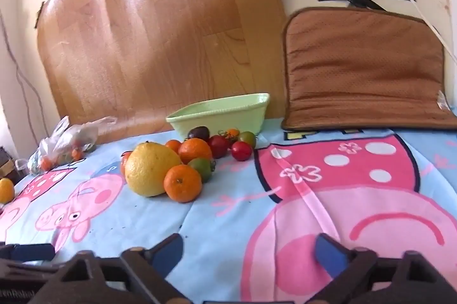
**Looking at the large yellow fruit near (149, 164) and the red tomato near (240, 149), which would be longer if you measured them in real life?**
large yellow fruit

**Would the gripper, opening to 0.97in, be too small for the orange fruit near (182, 181)? (Y/N)**
Y

**Which way, left or right, should the brown cushion near (360, 68) be dragged across the image to reach the orange fruit near (182, 181)?**
left

**right or left: where does the large yellow fruit near (149, 164) have to go to get to the brown cushion near (360, 68)?**
right

**The red tomato near (240, 149) stays put; if you carried the brown cushion near (360, 68) there, would you move it right or left across the image?**
left

**depth relative to the camera, the brown cushion near (360, 68) vs the orange fruit near (182, 181): farther or closer?**
farther

